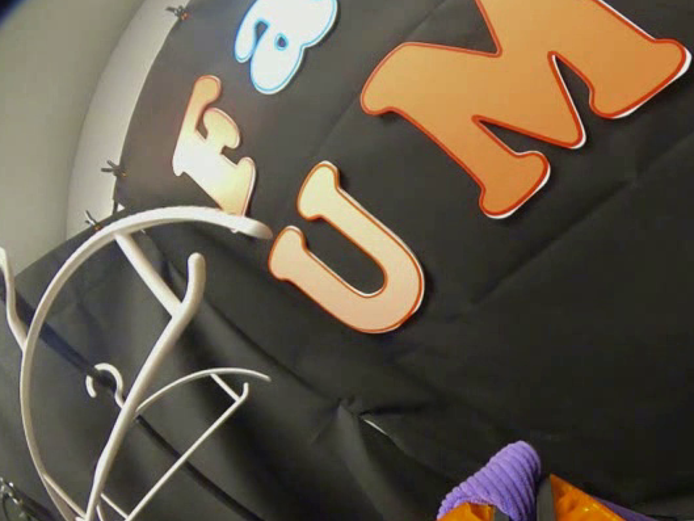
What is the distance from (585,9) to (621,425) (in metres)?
0.849

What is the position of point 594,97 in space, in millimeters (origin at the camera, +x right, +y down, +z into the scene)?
(296, -255, 443)

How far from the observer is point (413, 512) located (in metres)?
0.882

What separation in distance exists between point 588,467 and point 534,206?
0.739 m

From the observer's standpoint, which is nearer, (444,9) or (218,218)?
(218,218)

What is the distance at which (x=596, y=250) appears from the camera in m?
0.529

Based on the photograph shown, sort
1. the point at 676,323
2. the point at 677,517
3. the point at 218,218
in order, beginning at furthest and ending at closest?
1. the point at 677,517
2. the point at 676,323
3. the point at 218,218

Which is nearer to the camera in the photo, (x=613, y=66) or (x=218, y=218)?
(x=218, y=218)

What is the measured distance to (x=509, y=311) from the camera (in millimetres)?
658

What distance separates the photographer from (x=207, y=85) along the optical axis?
34.57 inches

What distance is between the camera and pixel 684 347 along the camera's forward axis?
495 mm

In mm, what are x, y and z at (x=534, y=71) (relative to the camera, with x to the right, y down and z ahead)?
(221, -297, 473)

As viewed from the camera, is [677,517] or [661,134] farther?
[677,517]

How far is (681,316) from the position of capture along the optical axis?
48.1 centimetres

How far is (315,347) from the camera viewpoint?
1.033m

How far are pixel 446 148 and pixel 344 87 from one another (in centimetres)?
22.1

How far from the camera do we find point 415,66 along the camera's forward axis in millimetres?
566

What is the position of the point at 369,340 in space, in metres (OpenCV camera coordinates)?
(0.045, 0.196, 0.908)

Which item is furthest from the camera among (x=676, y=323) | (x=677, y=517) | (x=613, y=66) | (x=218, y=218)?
(x=677, y=517)

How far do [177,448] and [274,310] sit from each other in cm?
45.6

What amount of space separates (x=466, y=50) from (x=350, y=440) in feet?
3.258

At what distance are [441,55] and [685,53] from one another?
1.105 ft

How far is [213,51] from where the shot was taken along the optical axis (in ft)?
2.765
